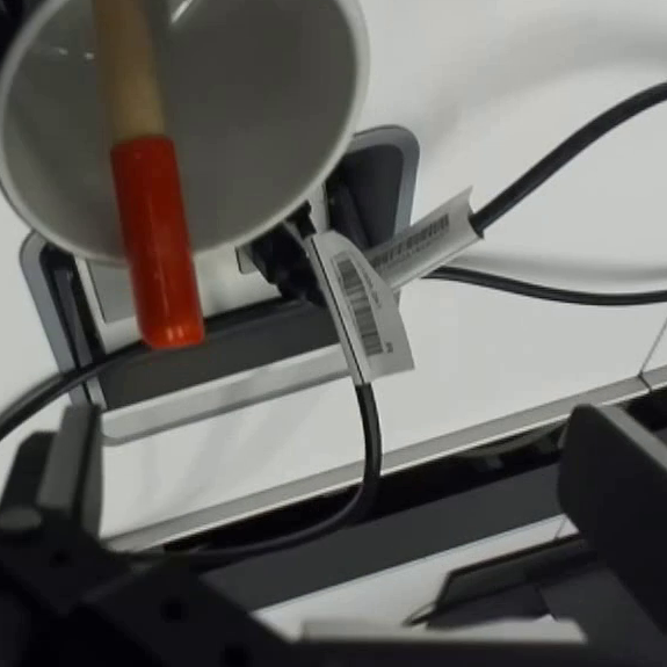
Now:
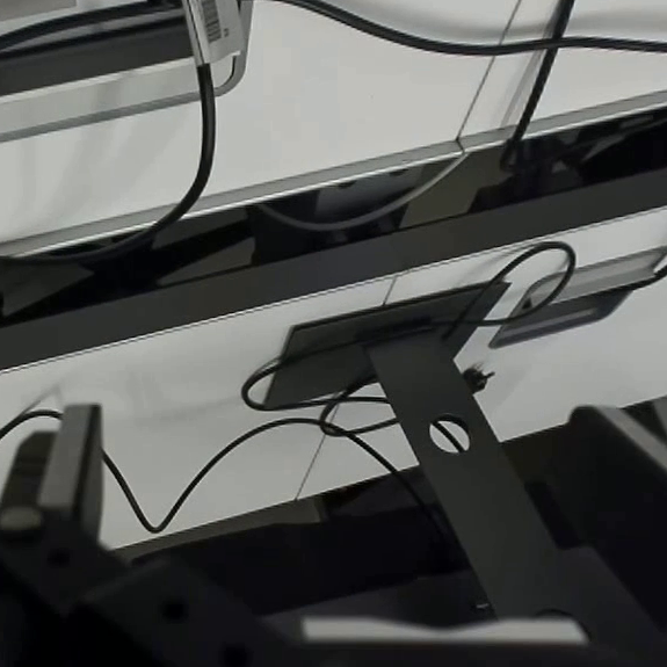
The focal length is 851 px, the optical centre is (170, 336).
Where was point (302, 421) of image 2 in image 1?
hidden
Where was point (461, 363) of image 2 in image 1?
hidden
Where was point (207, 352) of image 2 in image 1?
[351, 606]
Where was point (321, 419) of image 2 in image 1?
hidden
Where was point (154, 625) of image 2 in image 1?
on the gripper
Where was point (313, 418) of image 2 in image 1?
hidden
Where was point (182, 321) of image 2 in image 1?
[324, 584]
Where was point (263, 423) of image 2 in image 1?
hidden
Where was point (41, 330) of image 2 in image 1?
hidden
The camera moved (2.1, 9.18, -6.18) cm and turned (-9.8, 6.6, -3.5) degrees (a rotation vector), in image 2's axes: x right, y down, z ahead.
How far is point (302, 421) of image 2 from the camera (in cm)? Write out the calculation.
Same point in image 1: hidden, so can't triangulate
Depth ≈ 103.1 cm
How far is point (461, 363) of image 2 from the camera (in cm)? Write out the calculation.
Same point in image 1: hidden, so can't triangulate
Depth ≈ 103.2 cm
